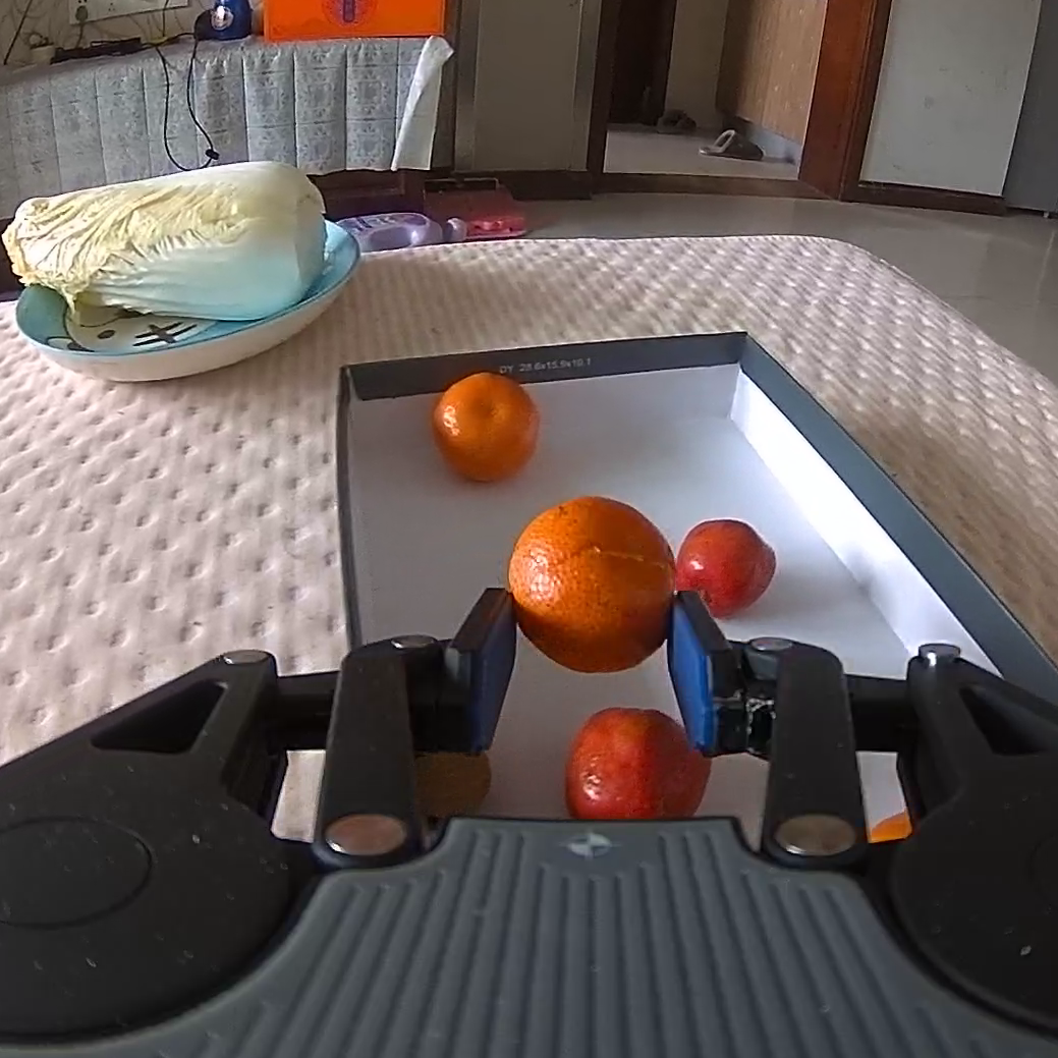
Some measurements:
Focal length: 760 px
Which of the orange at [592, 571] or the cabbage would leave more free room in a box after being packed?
The orange.

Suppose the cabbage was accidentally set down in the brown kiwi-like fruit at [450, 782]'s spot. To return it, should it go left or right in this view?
Left.

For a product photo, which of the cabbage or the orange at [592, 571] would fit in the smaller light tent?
The orange.

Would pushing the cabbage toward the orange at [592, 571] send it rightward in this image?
Yes.

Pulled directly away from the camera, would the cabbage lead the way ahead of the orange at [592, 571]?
Yes.

